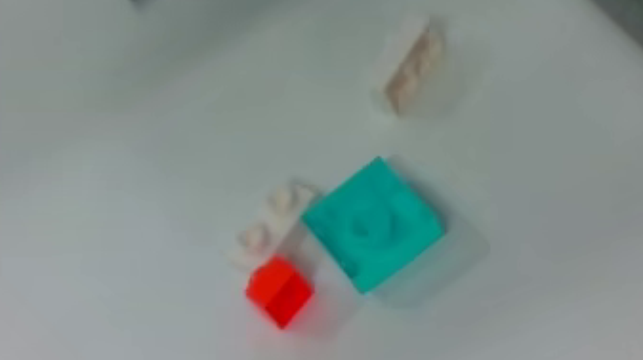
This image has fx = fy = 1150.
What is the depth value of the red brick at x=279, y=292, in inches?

It's 13.4 in away.

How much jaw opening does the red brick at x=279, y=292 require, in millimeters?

Approximately 19 mm.

